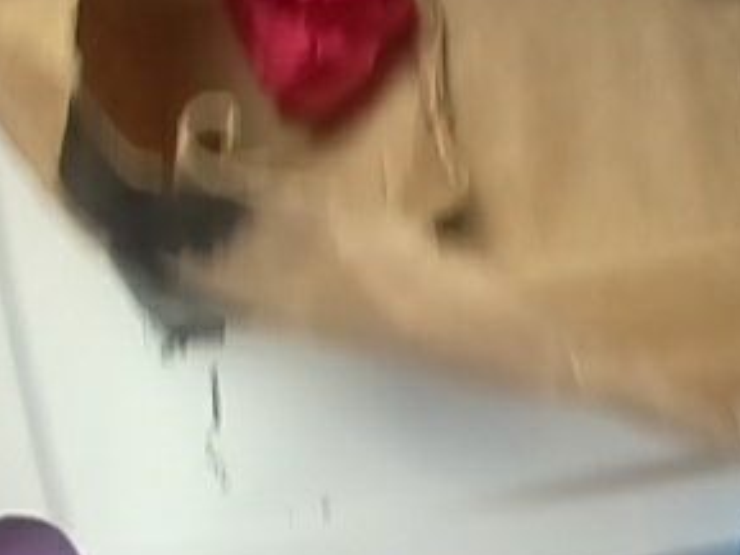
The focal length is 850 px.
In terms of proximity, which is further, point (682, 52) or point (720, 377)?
point (682, 52)

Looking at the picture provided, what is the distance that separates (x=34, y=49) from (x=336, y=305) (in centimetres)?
6.6

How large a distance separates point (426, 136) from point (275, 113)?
0.148 ft

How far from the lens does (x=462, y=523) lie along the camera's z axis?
10.09 inches

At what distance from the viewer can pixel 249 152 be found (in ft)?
0.823

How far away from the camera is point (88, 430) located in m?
0.269

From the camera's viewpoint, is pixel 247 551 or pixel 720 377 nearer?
pixel 720 377

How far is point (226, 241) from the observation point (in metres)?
0.140

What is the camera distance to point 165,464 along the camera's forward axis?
0.875 feet

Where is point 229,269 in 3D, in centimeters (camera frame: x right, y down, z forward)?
(-2.4, -0.1, 14.4)

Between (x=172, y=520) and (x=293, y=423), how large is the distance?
50 mm

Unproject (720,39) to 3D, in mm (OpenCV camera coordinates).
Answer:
(106, -72, 251)

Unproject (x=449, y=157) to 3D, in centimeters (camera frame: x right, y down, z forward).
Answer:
(2.3, -3.5, 24.5)

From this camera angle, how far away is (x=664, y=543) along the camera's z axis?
249 millimetres

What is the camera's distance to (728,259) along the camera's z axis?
24.6cm

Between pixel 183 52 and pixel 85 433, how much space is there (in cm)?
12.3

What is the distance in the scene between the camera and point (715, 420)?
0.426 feet

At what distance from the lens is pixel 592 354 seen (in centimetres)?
13.2

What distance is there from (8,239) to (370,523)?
14.7 cm

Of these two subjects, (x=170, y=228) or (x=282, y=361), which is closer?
(x=170, y=228)

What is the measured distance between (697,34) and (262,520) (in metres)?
0.200
